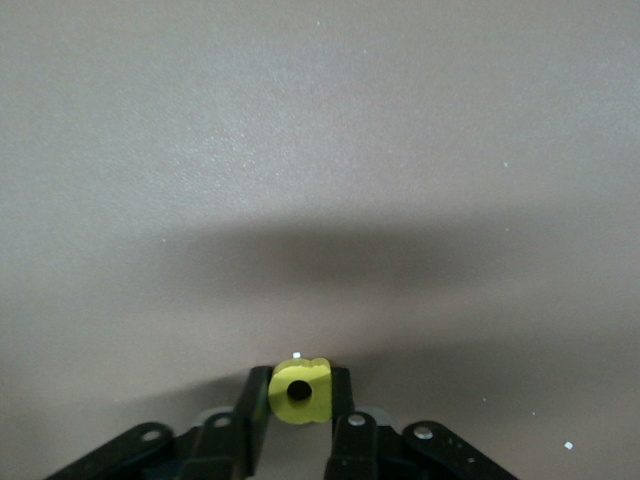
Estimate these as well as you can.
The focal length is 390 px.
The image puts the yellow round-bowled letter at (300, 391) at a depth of 0.16 m.
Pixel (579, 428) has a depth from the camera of 0.17 m.
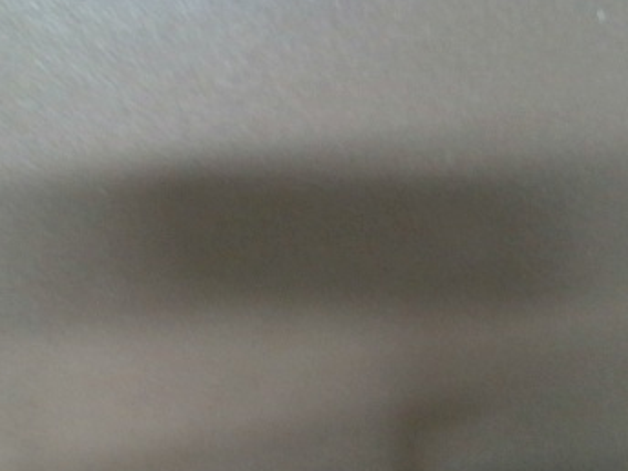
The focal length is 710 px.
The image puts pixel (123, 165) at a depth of 0.13 m.
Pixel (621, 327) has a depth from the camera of 0.15 m.
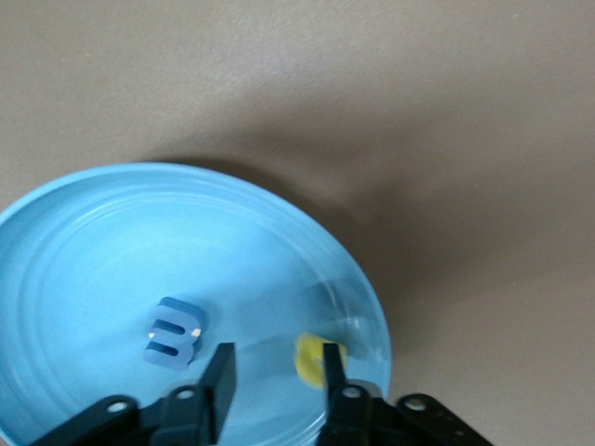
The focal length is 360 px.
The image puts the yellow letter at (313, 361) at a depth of 0.18 m.
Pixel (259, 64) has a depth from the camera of 0.15 m.
